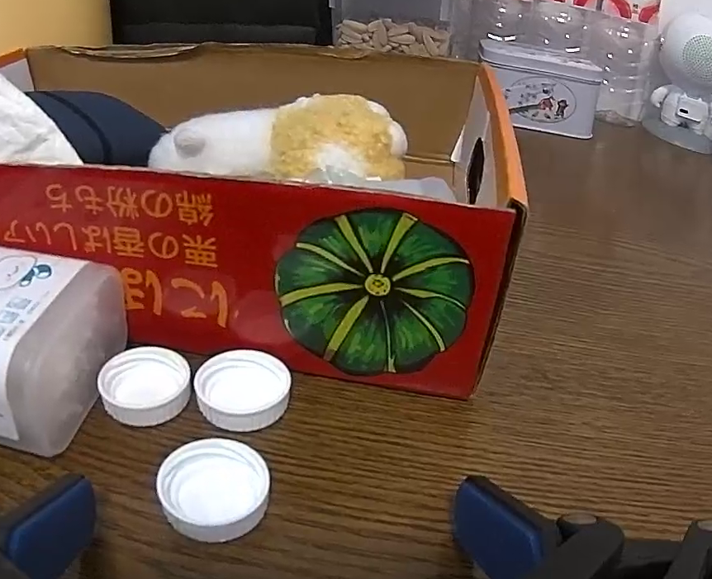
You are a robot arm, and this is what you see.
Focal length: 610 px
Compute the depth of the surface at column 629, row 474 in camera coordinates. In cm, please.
Estimated at 18.0 cm.
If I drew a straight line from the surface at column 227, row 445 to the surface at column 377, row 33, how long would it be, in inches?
~16.2 in
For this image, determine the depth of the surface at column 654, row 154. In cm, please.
I'd say 49.8 cm.
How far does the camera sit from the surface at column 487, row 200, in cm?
21.8 cm, roughly.
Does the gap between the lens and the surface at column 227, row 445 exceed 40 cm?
no
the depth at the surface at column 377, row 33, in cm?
I'd say 48.1 cm.
